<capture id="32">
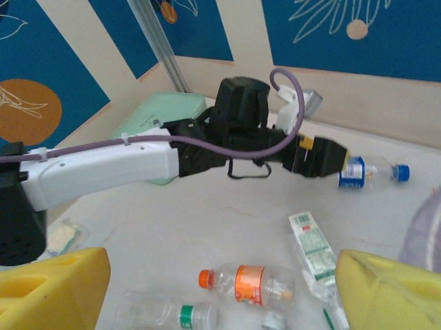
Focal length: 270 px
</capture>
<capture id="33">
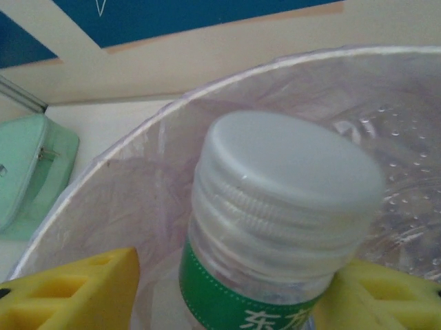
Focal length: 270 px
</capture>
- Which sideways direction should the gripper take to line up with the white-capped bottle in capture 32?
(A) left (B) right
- (A)
